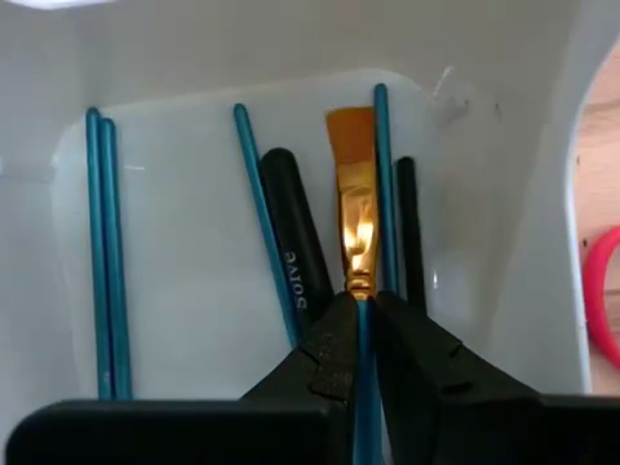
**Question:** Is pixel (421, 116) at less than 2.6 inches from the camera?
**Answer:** no

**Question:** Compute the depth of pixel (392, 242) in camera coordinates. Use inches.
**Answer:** Approximately 4.7 inches.

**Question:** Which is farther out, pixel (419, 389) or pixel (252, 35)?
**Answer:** Pixel (252, 35), by depth.

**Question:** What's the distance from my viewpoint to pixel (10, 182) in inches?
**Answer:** I'd estimate 5.2 inches.

